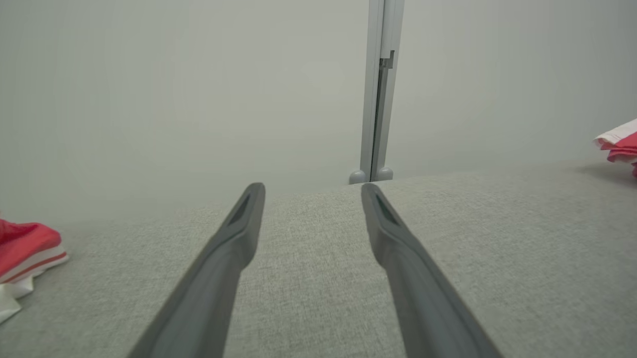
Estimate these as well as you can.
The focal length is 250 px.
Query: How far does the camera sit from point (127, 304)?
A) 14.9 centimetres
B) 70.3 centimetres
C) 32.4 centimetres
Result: A
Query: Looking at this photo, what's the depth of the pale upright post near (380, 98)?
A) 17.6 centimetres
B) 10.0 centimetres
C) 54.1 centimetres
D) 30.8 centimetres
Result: C
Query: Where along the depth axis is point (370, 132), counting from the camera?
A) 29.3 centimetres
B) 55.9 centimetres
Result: B
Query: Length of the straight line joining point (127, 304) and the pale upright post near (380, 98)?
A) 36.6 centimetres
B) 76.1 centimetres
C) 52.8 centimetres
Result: C
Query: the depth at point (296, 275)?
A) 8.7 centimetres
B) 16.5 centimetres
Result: B
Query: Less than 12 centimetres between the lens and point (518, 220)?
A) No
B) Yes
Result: A
